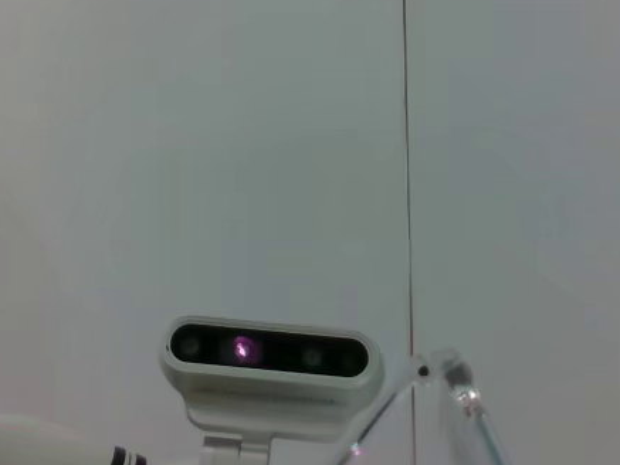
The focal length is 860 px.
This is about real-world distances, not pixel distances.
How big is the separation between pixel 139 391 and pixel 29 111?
29.3 cm

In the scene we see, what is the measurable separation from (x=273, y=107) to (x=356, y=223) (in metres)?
0.143

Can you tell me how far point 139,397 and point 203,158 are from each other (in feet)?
0.783

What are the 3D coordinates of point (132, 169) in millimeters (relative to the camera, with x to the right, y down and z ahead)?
(-174, -62, 844)

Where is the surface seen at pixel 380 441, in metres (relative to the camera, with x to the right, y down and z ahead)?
(0.068, 0.200, 0.823)

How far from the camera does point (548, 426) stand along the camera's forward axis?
32.26 inches

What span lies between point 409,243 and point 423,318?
7.4 centimetres

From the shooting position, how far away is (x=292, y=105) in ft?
2.792

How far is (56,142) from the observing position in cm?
84.4

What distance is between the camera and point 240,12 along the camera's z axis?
859 mm

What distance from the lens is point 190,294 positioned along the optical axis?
0.833m

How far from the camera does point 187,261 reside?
32.93 inches

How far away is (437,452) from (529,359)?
12.6cm

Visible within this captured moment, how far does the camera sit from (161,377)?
826mm

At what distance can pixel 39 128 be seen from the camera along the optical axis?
2.770ft

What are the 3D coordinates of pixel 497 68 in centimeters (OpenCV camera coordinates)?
(18.5, -16.2, 84.6)

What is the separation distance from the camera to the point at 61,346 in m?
0.827

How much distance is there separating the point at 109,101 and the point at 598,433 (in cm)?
56.8
